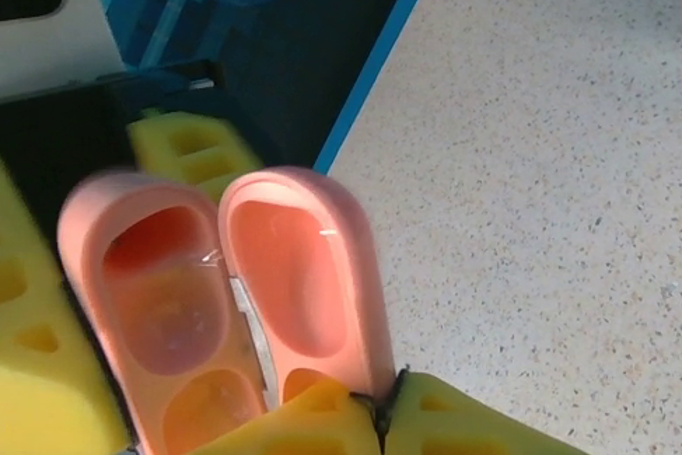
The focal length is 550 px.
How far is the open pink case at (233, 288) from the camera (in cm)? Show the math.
True span ~ 4.2 cm
Edges: (99, 339), (372, 236)
Span in the image = sqrt((372 - 99)**2 + (339 - 236)**2) = 292 px
Depth = focal length * true span / span in the image = 550 * 4.2 / 292 = 7.9 cm
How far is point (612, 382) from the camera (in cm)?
29.5
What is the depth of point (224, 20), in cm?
65.3
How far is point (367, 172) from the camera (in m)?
0.60
